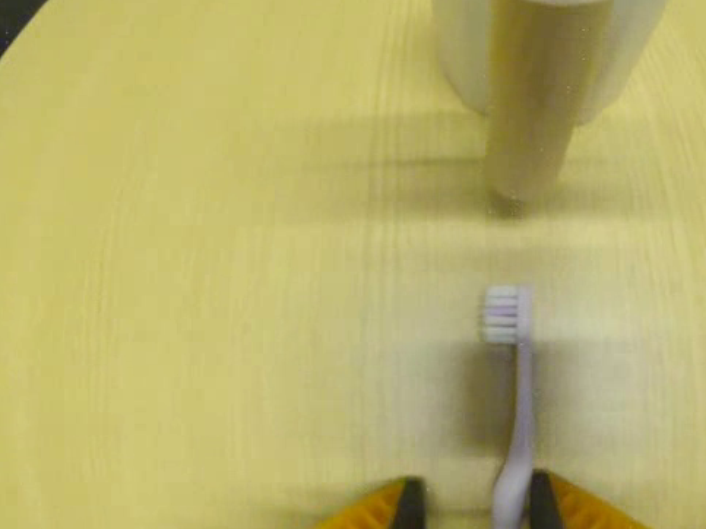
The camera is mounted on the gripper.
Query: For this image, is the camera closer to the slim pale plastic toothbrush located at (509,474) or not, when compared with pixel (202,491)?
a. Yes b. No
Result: a
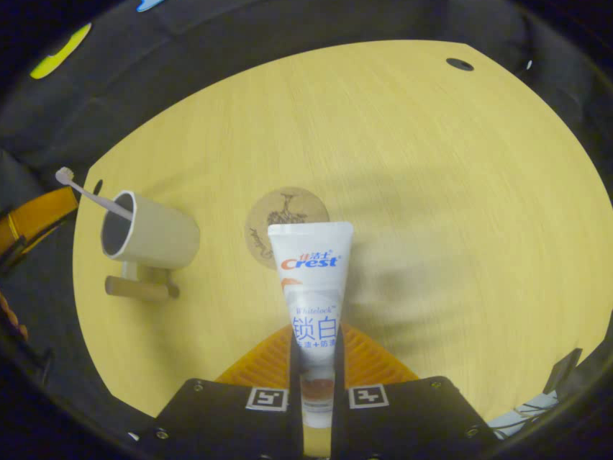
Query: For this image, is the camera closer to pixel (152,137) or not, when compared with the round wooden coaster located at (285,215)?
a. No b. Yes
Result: a
